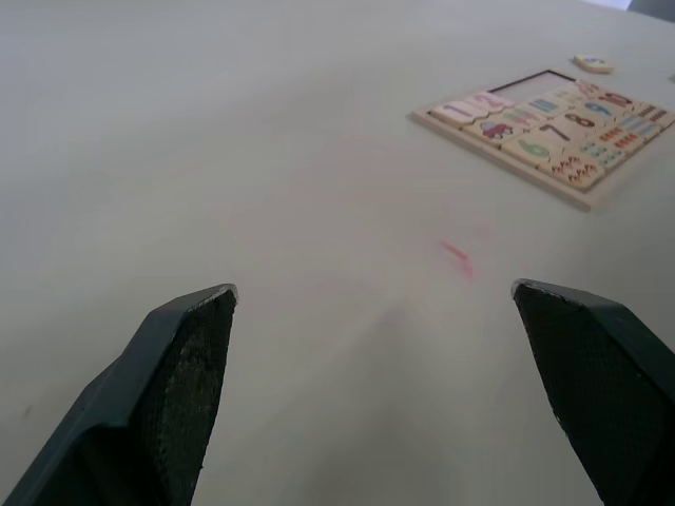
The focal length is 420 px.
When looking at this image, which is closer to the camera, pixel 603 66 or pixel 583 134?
pixel 583 134

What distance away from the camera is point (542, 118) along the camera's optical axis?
0.943 feet

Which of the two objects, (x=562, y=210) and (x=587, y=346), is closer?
(x=587, y=346)

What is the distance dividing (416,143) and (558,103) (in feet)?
0.468

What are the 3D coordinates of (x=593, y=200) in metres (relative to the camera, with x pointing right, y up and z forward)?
(0.137, 0.028, 0.221)

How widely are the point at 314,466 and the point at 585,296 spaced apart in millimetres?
74

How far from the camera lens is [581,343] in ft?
0.248

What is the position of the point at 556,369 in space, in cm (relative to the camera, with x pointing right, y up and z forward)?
(4.5, -2.4, 8.4)

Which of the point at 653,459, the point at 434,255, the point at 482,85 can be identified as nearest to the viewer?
the point at 653,459

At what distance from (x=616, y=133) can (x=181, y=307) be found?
1.041 ft

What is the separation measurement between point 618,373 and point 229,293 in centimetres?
7.8

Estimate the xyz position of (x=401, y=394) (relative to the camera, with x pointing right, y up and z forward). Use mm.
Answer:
(20, -44, 129)

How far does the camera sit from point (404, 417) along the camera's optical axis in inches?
4.82

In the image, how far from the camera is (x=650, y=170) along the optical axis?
260 millimetres

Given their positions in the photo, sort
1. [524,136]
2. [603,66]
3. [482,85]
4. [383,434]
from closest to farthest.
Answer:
1. [383,434]
2. [524,136]
3. [482,85]
4. [603,66]

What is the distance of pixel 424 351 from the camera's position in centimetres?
14.2

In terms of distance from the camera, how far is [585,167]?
9.55 inches

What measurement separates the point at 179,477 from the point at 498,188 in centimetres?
20.7

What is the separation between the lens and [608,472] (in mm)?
68

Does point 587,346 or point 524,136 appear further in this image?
point 524,136

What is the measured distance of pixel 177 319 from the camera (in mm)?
71

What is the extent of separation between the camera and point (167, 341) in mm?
66
